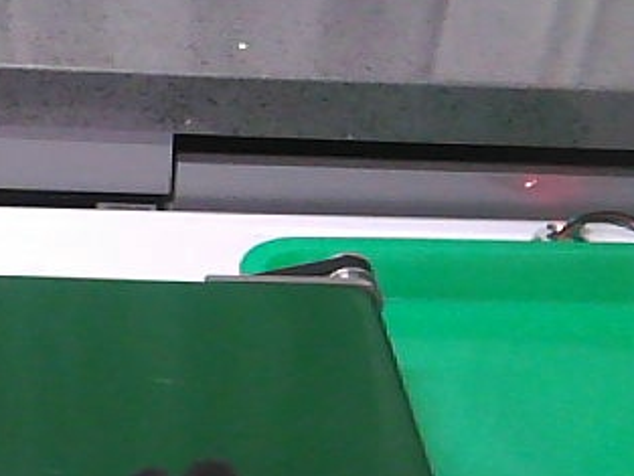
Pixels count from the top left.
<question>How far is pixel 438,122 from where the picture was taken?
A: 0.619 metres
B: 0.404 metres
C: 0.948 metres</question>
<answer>A</answer>
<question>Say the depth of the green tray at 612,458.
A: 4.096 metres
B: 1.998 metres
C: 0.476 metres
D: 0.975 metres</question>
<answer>C</answer>
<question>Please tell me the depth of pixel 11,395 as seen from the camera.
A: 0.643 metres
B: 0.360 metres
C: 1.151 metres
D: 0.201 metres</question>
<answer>B</answer>
